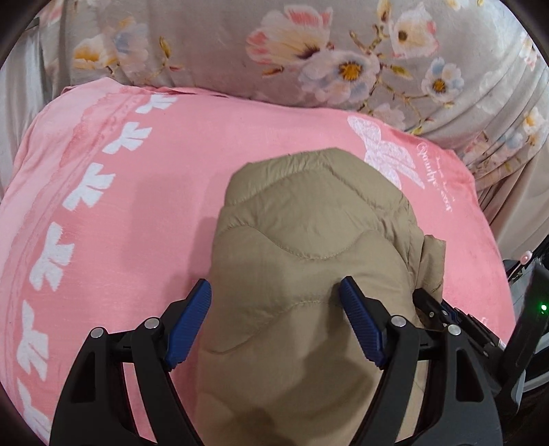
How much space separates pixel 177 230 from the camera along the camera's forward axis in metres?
0.264

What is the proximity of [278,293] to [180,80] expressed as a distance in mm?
606

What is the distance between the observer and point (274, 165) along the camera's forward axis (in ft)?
0.657

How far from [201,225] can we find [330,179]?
183 millimetres

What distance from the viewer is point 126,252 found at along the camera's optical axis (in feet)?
0.740

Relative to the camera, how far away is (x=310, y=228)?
14.9cm

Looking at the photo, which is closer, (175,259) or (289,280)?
(289,280)

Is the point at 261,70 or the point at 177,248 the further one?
the point at 261,70

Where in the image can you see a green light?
(544, 307)

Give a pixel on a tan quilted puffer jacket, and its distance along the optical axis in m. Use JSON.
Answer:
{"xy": [308, 240], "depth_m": 0.145}

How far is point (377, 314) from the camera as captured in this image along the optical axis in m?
0.076

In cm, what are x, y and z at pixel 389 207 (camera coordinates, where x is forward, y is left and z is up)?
(17.7, -10.9, 1.4)

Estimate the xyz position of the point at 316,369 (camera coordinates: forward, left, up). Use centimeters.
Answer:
(9.6, -2.4, -8.3)

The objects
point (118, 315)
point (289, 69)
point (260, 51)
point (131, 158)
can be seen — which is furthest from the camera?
point (289, 69)

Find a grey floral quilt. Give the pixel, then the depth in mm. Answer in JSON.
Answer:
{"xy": [343, 51], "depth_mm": 351}

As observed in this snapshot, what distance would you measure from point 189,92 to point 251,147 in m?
0.304

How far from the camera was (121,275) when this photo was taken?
20.6 centimetres

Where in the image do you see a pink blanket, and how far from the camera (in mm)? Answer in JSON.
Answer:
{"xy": [154, 206], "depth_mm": 279}

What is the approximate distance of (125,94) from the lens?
39.3 centimetres

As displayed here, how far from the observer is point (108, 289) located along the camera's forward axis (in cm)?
19.0

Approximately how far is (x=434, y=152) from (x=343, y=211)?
0.678 meters
